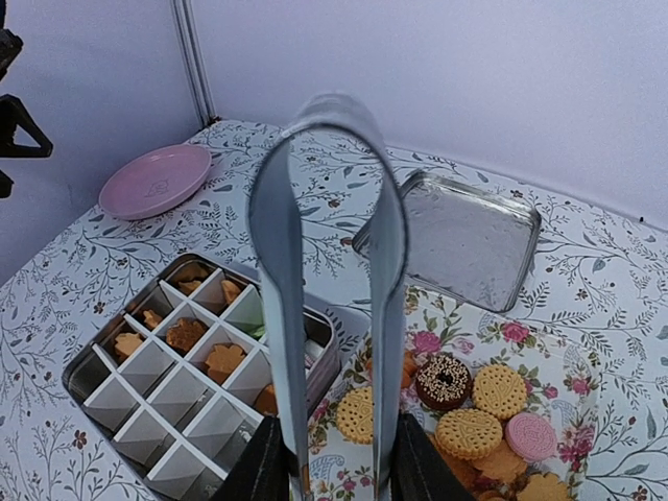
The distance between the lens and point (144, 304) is 29.7 cm.
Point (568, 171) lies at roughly 44.7 cm from the camera.
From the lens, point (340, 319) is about 32.7 cm away.
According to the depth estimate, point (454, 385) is 24.9 cm from the camera.
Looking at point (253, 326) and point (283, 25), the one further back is point (283, 25).
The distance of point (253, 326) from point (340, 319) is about 8.2 cm.
